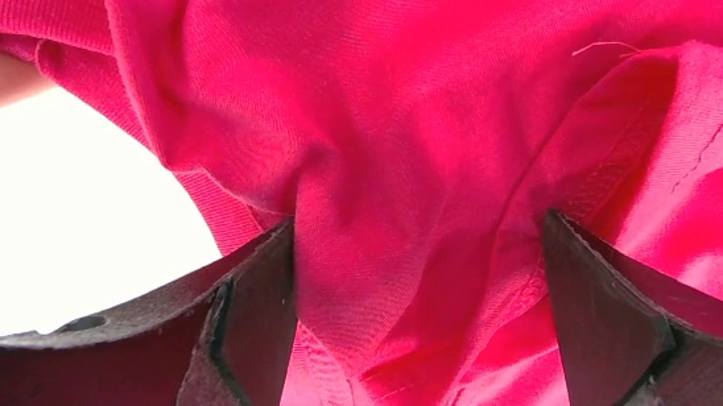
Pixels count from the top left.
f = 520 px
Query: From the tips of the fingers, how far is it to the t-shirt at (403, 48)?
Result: about 5.3cm
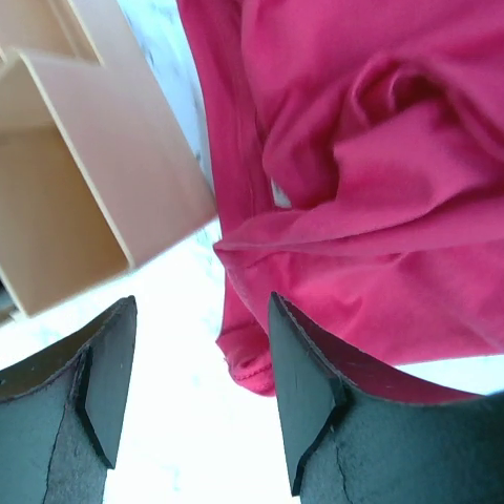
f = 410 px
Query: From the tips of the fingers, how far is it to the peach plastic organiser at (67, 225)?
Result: about 9.4cm
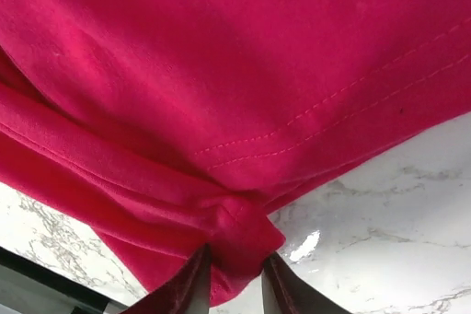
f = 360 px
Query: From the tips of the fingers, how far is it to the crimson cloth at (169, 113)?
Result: about 6.5cm
